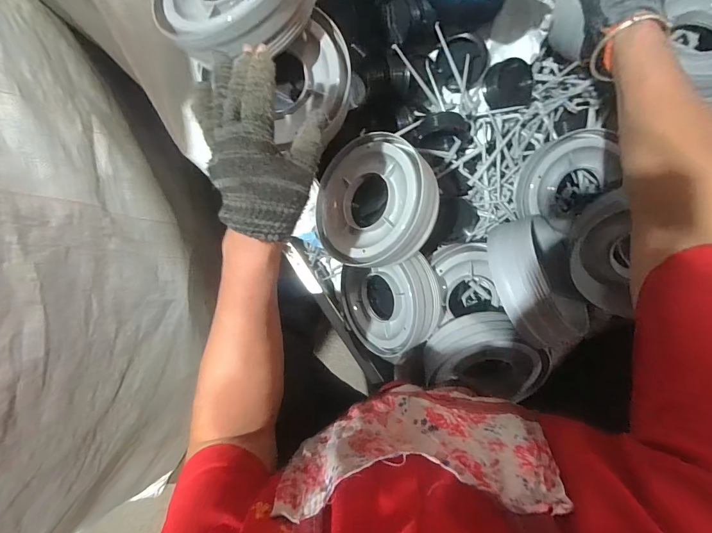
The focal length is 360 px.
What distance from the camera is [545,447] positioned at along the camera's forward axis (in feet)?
0.91

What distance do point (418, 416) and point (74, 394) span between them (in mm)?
410

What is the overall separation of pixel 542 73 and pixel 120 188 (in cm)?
62.3

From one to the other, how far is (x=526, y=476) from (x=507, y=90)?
493mm

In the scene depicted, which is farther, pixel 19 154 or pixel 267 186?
pixel 19 154

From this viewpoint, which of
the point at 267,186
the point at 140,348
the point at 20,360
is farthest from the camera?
the point at 140,348

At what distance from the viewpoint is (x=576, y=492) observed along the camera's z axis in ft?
0.70

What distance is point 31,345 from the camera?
371 millimetres

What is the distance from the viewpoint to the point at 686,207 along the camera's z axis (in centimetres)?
26.6

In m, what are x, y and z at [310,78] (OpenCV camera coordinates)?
(-0.050, -0.207, 0.396)

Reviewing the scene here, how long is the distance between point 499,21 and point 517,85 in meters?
0.09

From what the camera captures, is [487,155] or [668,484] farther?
[487,155]

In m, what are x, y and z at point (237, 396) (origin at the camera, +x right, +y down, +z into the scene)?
(-0.105, 0.115, 0.318)

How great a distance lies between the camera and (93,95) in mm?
468

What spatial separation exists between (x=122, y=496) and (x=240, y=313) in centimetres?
71.0

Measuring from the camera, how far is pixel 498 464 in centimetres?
25.1

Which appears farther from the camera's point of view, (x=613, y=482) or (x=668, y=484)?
(x=613, y=482)

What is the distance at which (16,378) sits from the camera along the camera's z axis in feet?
1.18

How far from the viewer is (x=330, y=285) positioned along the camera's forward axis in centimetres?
60.1

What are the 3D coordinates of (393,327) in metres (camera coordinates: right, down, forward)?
(0.051, 0.084, 0.491)

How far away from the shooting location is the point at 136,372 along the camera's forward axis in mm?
522

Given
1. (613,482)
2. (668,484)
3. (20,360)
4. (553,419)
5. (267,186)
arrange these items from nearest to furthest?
(668,484)
(613,482)
(267,186)
(553,419)
(20,360)

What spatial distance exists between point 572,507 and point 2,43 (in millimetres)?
635
